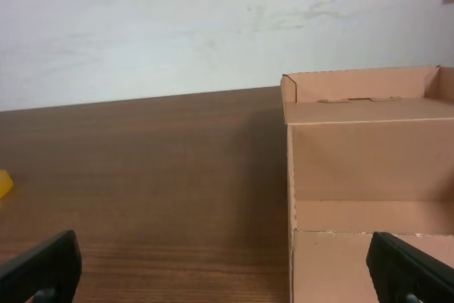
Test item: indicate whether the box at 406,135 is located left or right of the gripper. That's right.
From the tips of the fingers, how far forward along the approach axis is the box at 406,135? Close to 184 mm.
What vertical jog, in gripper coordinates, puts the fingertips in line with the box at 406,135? Shift 45 mm down.
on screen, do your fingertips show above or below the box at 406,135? In the photo, the fingertips are below the box at 406,135.
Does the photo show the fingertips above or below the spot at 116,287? In the photo, the fingertips are above the spot at 116,287.
